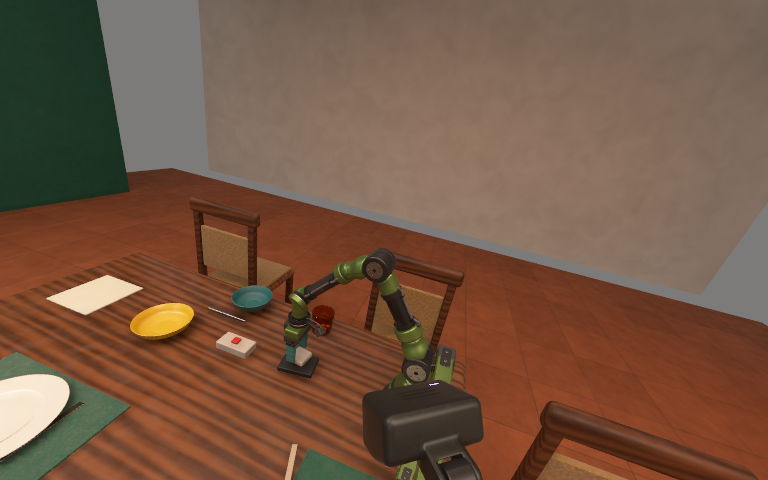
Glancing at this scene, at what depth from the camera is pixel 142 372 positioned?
2.808ft

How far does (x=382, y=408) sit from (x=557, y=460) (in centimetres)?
81.4

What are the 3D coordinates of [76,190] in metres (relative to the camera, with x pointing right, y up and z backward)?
(-3.896, 0.627, -3.552)

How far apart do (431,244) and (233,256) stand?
3.15 metres

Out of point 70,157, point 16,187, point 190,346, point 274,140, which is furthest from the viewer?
point 274,140

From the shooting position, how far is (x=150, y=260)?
1388 mm

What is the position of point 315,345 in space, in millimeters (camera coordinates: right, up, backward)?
(-262, -404, -1074)

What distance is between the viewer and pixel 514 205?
4.66 meters

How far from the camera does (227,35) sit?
5007 millimetres

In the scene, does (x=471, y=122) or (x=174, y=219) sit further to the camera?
(x=471, y=122)

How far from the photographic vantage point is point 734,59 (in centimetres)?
344.0

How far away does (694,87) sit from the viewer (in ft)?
11.87

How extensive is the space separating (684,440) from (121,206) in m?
5.97

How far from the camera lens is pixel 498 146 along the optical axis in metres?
4.44

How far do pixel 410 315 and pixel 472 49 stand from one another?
15.323 feet

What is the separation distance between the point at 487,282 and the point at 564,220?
2.11 m

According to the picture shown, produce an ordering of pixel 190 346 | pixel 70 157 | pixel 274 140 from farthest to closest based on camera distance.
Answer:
pixel 274 140 > pixel 70 157 > pixel 190 346

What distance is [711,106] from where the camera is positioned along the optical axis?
3.63 m

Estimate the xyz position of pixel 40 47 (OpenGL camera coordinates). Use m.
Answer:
(-3.627, 2.033, -2.961)

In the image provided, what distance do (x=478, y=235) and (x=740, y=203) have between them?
345.6 centimetres

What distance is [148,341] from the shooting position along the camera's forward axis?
3.150ft

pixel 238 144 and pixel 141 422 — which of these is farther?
pixel 238 144

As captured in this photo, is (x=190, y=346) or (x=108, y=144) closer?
(x=190, y=346)
